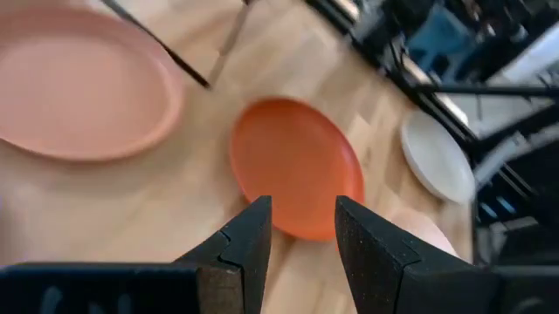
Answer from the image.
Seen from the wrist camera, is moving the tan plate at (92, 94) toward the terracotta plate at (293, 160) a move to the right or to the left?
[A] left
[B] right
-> B
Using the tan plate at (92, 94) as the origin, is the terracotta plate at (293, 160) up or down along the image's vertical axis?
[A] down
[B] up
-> A
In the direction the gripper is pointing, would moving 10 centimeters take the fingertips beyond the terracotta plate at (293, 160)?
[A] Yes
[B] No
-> B
